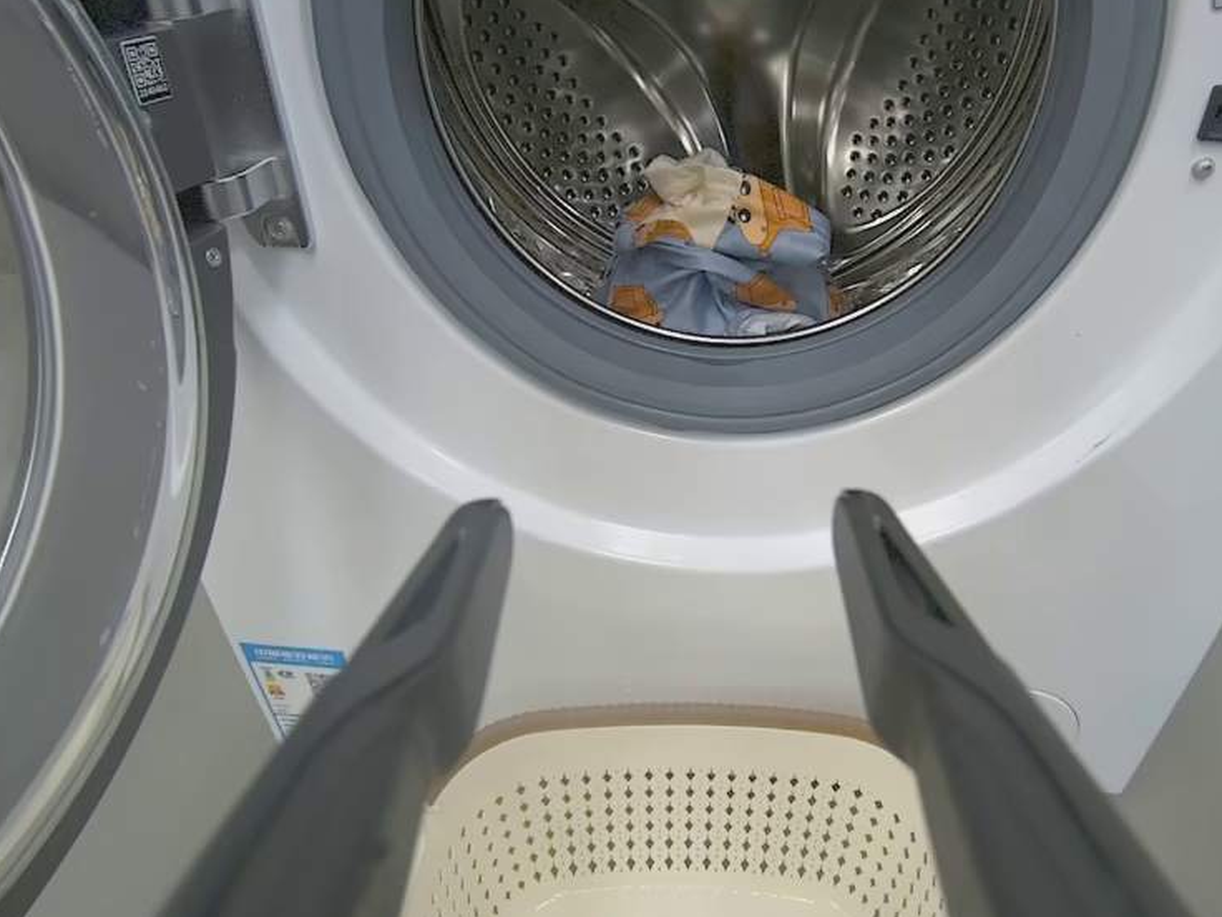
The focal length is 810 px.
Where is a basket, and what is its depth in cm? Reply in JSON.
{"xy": [674, 808], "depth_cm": 47.0}
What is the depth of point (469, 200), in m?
0.365
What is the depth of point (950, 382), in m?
0.377
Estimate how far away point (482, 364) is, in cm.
37.8
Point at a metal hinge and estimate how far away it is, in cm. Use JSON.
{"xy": [208, 78], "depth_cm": 28.4}
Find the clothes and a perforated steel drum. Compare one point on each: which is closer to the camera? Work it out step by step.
Clothes: at (724, 254), depth ≈ 46.1 cm
Perforated steel drum: at (932, 10), depth ≈ 54.9 cm
Comparison: 46.1 < 54.9
Closer to the camera: clothes
